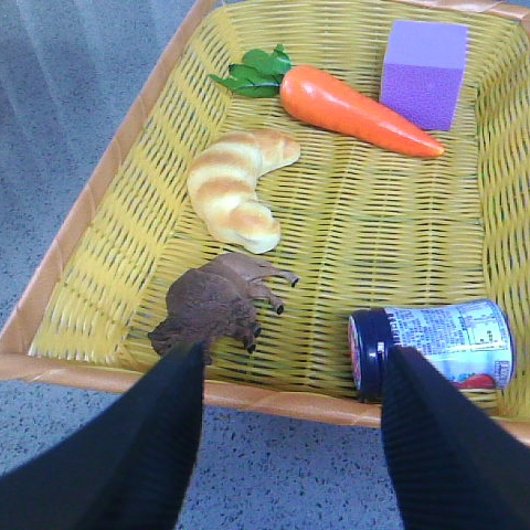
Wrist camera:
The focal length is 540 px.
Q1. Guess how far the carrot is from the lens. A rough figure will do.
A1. 434 mm

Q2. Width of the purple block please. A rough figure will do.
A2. 58 mm

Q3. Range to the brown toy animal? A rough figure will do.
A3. 314 mm

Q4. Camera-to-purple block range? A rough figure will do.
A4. 414 mm

